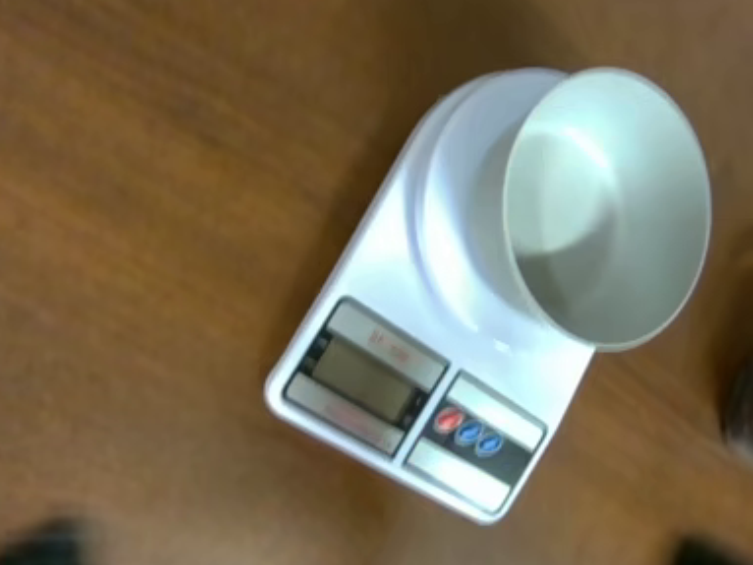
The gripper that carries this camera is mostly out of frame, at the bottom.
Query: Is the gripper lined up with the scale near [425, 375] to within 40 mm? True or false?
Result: false
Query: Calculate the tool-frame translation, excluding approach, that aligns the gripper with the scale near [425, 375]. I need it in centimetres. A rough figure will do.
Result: right: 2 cm, down: 9 cm
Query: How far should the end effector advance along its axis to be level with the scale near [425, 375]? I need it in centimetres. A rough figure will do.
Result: 20 cm
